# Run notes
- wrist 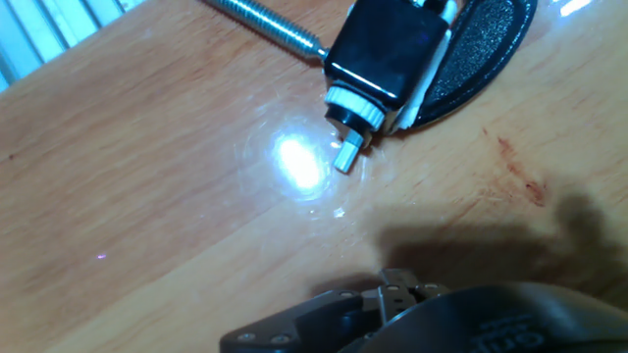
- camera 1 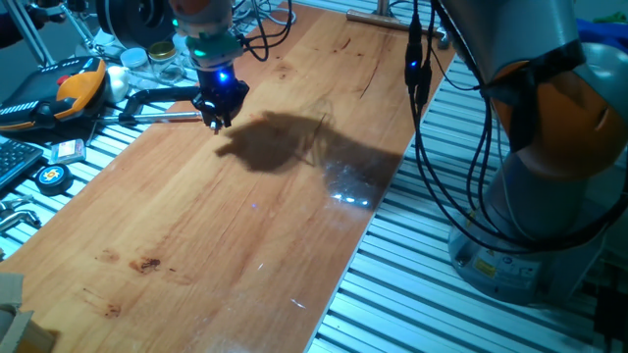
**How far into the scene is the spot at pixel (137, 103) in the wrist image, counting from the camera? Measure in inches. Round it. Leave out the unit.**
12

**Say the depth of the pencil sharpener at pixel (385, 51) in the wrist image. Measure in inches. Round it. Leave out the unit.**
8

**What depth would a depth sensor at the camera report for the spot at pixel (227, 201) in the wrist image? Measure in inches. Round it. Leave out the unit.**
12

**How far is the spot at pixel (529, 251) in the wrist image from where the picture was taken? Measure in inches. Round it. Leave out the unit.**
11

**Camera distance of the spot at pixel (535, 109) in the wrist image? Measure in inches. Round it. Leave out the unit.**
11

